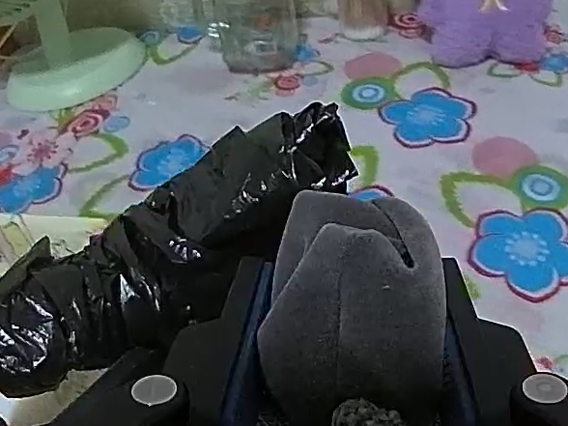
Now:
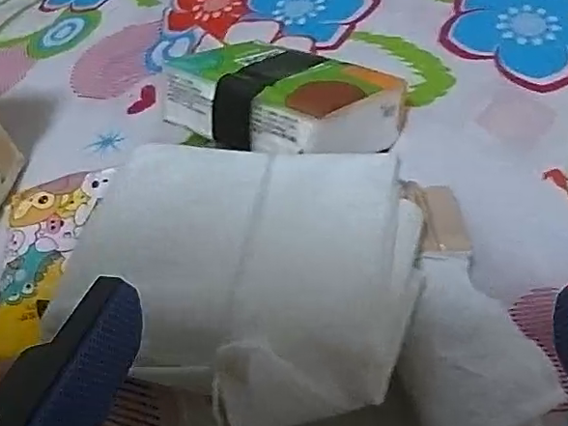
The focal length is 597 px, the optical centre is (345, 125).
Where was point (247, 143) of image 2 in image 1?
hidden
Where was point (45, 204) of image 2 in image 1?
hidden
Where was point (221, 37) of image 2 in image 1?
hidden
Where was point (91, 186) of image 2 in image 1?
hidden
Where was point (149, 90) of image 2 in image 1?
hidden
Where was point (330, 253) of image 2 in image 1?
hidden
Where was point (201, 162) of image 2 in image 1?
hidden
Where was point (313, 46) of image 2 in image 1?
hidden
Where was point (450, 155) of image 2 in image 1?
hidden
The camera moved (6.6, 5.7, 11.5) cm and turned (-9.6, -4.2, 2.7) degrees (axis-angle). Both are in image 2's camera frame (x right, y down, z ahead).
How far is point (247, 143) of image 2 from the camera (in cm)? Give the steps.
Same point in image 1: hidden, so can't triangulate
Depth ≈ 19.0 cm
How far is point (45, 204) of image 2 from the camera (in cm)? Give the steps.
Same point in image 1: hidden, so can't triangulate
Depth ≈ 18.5 cm
